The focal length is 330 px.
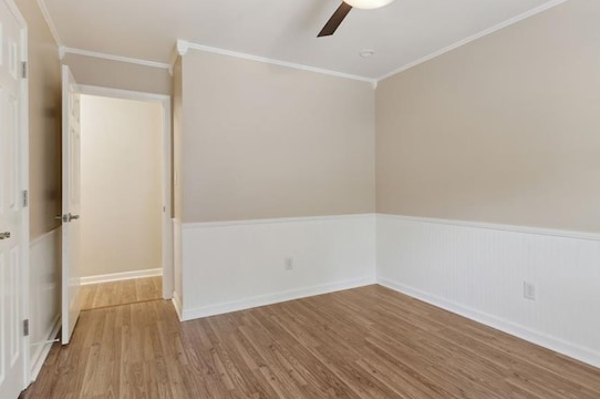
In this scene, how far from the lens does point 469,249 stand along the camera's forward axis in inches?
117

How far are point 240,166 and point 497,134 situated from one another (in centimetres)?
235

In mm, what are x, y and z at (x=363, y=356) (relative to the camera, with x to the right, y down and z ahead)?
(455, 1101, 2392)

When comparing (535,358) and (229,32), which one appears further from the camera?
(229,32)

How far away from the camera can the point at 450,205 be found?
317cm

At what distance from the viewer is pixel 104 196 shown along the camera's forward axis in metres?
4.39

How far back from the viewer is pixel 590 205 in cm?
218

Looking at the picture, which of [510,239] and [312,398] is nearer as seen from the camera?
[312,398]

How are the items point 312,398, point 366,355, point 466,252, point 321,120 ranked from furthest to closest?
1. point 321,120
2. point 466,252
3. point 366,355
4. point 312,398

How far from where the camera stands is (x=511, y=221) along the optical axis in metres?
2.65

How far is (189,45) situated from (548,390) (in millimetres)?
3683

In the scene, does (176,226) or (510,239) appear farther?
(176,226)

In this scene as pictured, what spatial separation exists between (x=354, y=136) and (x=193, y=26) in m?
2.11

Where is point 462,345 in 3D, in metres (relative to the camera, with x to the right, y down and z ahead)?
(1.23, 1.09, 2.51)

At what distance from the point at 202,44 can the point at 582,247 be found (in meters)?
3.44

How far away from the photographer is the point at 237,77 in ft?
10.8

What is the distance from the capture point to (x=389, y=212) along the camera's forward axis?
3926mm

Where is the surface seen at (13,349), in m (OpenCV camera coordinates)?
(-1.54, 0.80, 1.92)

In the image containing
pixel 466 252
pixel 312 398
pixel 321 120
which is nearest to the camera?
pixel 312 398

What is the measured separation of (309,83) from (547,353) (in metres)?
3.19

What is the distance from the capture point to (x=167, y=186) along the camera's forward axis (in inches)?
144

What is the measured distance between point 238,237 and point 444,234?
2.02 m

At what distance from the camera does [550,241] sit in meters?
2.40
